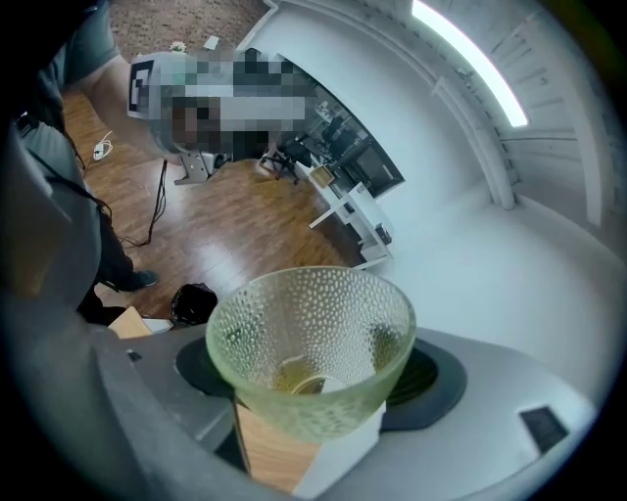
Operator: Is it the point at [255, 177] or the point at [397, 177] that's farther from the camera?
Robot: Of the point at [255, 177] and the point at [397, 177], the more remote from the camera is the point at [397, 177].
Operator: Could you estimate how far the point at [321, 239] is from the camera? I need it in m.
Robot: From where the picture was taken, the point at [321, 239] is about 2.07 m away.
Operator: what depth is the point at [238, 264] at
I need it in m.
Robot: Along the camera's viewing axis, the point at [238, 264] is 1.17 m out.
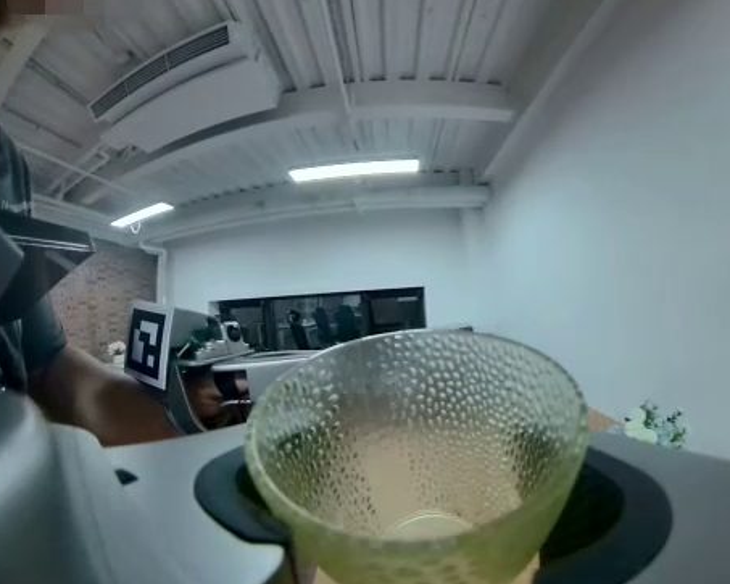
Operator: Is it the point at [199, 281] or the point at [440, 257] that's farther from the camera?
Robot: Of the point at [199, 281] and the point at [440, 257], the more remote from the camera is the point at [199, 281].
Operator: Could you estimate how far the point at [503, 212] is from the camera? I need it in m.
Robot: From where the picture was taken, the point at [503, 212] is about 2.18 m away.
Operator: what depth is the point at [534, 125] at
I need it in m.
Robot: Along the camera's viewing axis, the point at [534, 125] is 1.36 m out.
